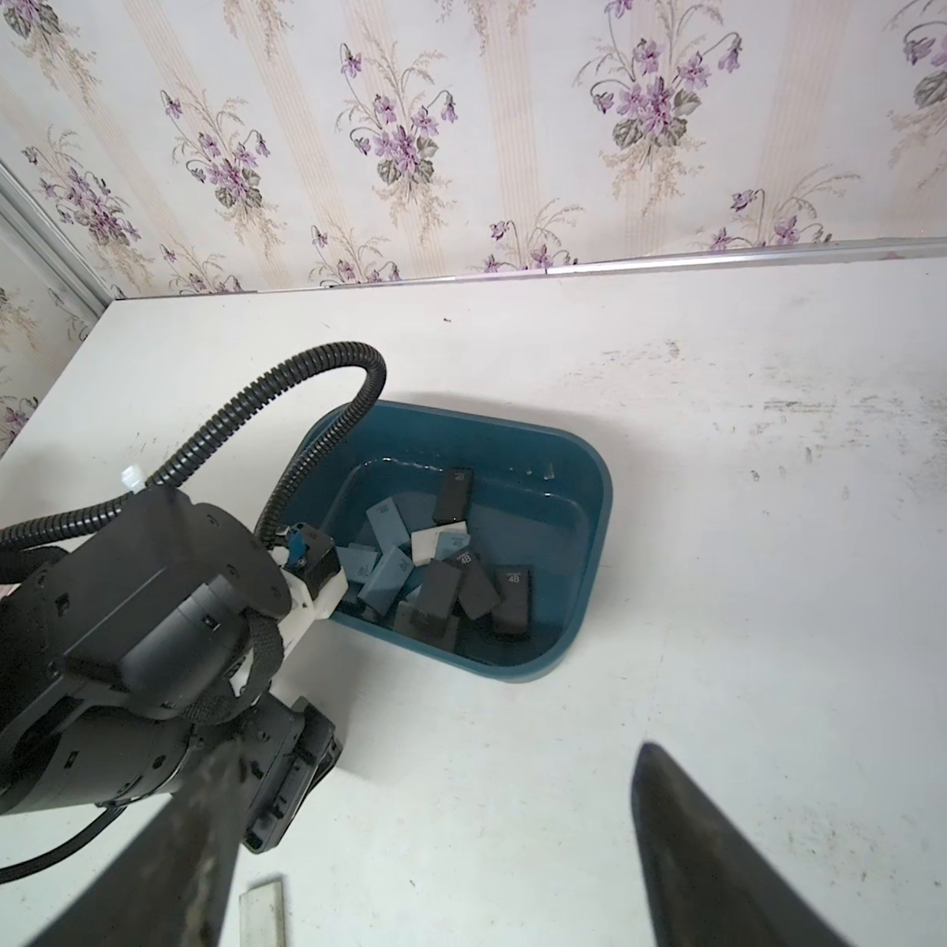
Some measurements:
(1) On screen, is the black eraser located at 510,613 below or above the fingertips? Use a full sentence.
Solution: In the picture, the black eraser located at 510,613 is above the fingertips.
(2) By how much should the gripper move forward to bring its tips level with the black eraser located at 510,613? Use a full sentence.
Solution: To be level with the black eraser located at 510,613, the gripper must still advance 22.7cm.
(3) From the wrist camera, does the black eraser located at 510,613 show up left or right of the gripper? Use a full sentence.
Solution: To grasp the black eraser located at 510,613, the jaws have to slide right.
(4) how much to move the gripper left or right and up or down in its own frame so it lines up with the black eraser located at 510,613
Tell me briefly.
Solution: Shift 5.5cm right and 15.9cm down.
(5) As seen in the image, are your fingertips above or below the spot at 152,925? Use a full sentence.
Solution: In the image, the fingertips are above the spot at 152,925.
